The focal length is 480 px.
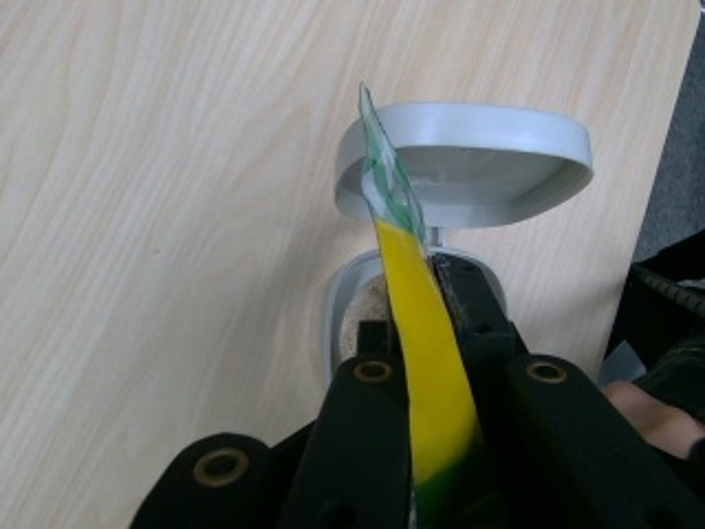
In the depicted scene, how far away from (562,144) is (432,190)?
6.3 cm

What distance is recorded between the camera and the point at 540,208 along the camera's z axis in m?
0.167

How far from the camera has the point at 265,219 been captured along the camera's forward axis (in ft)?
0.936

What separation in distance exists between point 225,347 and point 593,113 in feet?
0.929

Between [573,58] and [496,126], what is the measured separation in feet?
0.840

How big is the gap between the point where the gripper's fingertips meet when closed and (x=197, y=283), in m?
0.196

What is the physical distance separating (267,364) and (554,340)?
17.9cm

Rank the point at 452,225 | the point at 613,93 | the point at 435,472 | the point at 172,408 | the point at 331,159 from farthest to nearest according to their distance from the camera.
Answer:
the point at 613,93, the point at 331,159, the point at 172,408, the point at 452,225, the point at 435,472

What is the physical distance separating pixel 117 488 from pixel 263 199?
17.6cm

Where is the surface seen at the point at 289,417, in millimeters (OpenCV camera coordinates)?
(-35, 88, 277)

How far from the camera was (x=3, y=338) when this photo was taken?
26.5cm

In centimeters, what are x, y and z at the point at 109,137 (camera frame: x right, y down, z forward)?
(-13.7, -7.2, 28.0)

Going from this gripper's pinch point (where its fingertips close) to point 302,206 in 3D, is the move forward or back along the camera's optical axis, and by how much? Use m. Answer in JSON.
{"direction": "forward", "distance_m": 0.176}

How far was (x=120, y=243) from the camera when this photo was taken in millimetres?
276

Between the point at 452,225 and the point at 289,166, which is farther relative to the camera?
the point at 289,166

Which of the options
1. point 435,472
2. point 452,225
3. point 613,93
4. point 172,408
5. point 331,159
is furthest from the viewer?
point 613,93

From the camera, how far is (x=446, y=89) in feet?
1.000

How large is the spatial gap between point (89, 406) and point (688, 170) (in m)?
1.180

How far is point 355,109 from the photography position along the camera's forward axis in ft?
0.974

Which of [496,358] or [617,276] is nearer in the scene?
[496,358]

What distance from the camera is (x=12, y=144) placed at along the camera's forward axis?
0.901 feet

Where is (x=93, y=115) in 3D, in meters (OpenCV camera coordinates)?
(-0.146, -0.084, 0.281)

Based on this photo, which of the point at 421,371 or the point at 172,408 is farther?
the point at 172,408

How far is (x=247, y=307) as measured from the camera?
280mm

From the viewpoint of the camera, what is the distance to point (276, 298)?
11.10 inches

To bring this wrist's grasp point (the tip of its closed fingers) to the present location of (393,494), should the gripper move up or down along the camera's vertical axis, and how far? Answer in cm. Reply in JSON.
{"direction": "down", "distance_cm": 1.7}

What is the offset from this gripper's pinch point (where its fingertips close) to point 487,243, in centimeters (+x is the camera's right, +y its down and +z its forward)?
(6.8, -2.1, 18.6)
